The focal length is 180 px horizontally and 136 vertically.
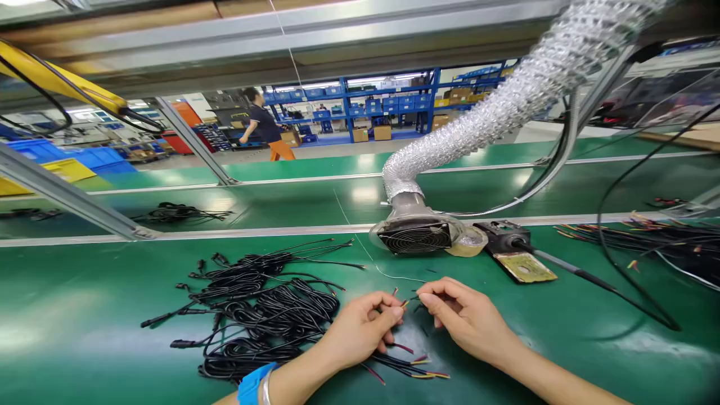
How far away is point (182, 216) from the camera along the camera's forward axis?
663mm

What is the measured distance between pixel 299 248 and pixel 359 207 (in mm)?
569

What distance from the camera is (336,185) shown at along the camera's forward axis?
879 millimetres

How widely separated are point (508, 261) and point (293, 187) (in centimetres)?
81.5

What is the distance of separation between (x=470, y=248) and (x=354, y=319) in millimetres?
280

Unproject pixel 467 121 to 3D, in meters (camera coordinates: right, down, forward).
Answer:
(0.159, -0.172, 0.271)

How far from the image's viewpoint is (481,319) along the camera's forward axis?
197 millimetres

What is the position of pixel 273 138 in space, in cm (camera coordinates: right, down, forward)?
(-118.8, -119.2, 233.2)

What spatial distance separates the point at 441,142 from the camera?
11.96 inches

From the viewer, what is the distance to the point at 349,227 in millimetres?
502

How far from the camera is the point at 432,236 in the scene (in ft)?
1.049

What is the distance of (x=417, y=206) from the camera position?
39.2 cm

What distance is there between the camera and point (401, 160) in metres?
0.376

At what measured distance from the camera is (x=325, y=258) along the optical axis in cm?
40.5

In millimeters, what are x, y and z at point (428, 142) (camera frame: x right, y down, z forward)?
(119, -154, 322)

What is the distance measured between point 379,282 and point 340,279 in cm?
7.9
